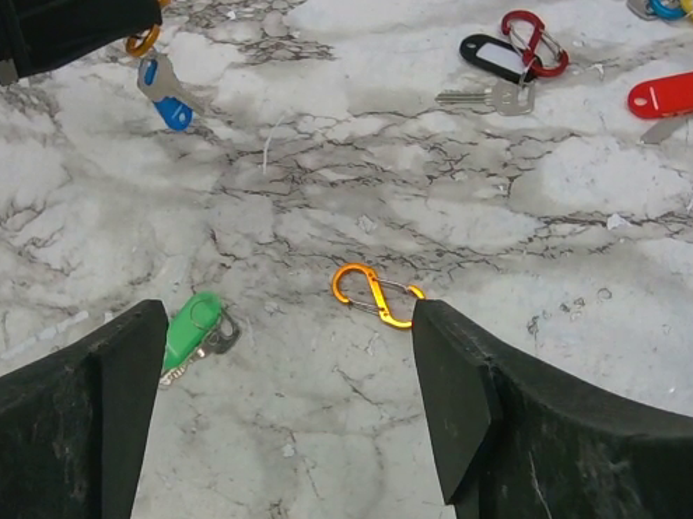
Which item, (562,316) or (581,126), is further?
(581,126)

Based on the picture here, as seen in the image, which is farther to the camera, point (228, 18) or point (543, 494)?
point (228, 18)

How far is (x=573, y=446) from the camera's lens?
6.4 cm

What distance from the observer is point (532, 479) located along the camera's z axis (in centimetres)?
7.6

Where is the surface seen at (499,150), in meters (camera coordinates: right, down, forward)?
(0.081, -0.059, 0.299)

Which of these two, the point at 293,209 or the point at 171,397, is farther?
the point at 293,209

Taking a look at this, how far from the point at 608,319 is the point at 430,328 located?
16.1cm

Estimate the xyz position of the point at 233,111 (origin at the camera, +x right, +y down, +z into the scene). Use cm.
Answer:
(-7.3, -9.5, 34.7)

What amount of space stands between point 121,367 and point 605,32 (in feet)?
1.024

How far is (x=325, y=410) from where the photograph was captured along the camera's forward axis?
0.893 ft

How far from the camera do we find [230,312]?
300mm

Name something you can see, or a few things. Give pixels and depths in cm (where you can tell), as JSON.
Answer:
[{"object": "green key", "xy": [195, 325], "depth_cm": 29.5}, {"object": "blue key", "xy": [165, 95]}, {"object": "orange clip", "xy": [374, 294], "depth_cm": 28.0}]

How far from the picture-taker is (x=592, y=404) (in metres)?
0.079

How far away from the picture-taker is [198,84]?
36.1 cm

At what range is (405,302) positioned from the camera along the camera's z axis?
282mm

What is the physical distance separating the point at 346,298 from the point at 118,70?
0.246 m

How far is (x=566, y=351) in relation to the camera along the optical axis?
0.258 m
